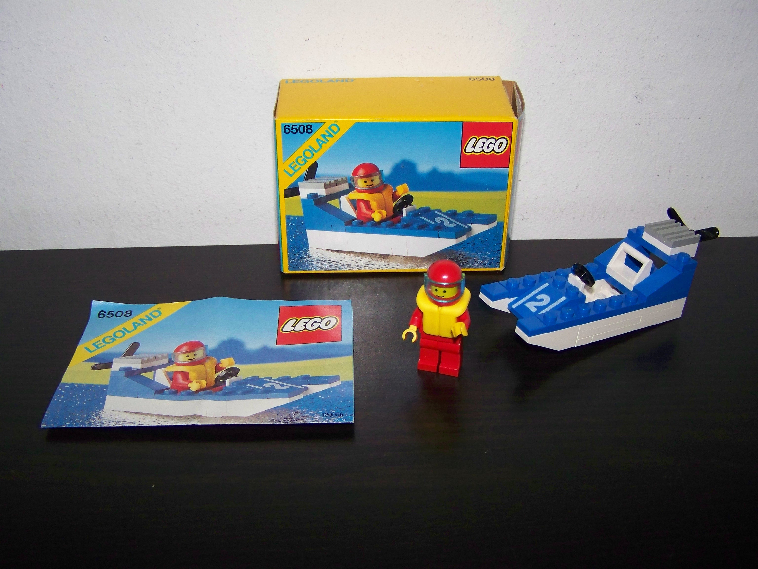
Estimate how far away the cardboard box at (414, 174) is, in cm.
36.2
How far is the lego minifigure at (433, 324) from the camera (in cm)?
30.0
